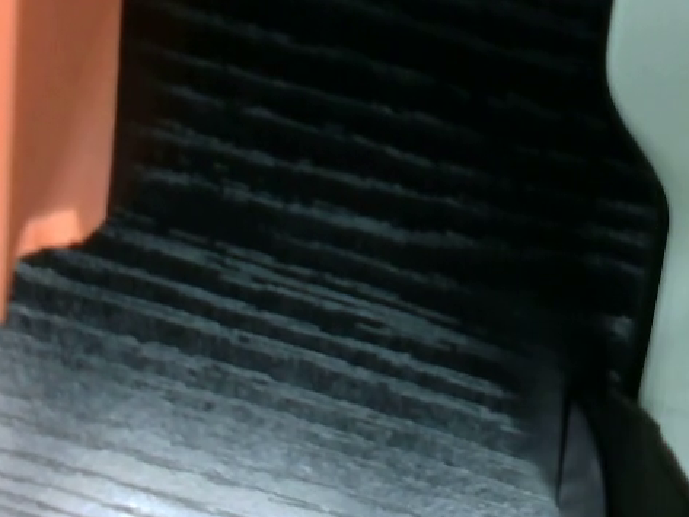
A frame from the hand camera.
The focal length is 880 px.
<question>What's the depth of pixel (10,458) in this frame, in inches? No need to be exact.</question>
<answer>I'd estimate 5 inches.</answer>
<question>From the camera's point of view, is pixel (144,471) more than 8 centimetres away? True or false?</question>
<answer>true</answer>
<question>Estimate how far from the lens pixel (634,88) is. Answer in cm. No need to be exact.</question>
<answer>10 centimetres.</answer>
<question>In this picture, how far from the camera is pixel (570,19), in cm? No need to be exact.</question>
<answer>Its depth is about 10 centimetres.</answer>
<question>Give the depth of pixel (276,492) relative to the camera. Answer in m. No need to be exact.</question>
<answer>It's about 0.12 metres away.</answer>
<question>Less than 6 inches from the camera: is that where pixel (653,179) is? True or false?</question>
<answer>true</answer>
